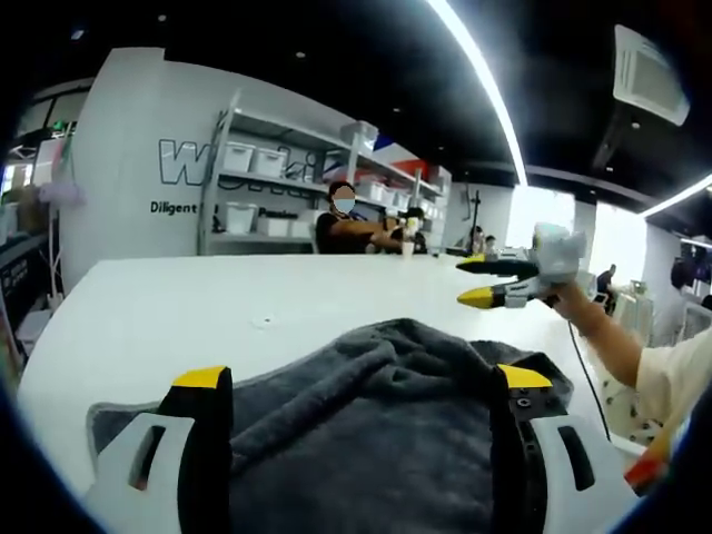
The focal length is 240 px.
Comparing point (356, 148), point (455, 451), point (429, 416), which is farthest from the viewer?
point (356, 148)

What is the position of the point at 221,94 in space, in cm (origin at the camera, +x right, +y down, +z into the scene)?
(-153.7, -191.5, 174.7)

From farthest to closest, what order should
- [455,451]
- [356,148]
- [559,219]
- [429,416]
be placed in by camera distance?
1. [559,219]
2. [356,148]
3. [429,416]
4. [455,451]

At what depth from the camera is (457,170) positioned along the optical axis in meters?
5.334

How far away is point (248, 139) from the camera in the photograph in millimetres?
2160

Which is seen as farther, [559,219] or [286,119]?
[559,219]

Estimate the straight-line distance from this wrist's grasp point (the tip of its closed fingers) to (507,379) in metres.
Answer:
0.083

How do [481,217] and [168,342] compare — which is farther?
[481,217]

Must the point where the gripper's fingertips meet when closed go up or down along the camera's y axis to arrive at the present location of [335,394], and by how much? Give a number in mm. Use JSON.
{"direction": "down", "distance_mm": 79}

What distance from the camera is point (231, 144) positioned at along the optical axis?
5.174ft

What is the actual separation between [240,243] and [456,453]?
108.09 inches

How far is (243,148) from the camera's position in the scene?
166.2cm

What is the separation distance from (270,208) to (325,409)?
280.9cm

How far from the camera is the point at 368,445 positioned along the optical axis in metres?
0.168

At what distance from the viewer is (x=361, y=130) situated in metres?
2.648

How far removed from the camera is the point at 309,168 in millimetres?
2927

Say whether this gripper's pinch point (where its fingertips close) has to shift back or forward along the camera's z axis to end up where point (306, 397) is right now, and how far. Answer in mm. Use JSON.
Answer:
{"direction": "forward", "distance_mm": 75}

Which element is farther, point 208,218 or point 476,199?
point 476,199

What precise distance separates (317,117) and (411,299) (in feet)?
10.192

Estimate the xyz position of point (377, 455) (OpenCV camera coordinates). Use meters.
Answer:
(0.015, 0.165, 0.157)

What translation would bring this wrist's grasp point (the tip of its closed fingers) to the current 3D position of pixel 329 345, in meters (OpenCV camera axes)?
(-0.044, 0.069, 0.217)

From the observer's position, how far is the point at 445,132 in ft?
11.969

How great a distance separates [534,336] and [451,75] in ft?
9.641

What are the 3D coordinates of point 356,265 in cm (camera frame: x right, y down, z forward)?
(-1.8, -0.6, 108.3)

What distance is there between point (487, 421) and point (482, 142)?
16.222ft

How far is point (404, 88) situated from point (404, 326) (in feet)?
10.647

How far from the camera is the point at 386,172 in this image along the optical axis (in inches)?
140.62
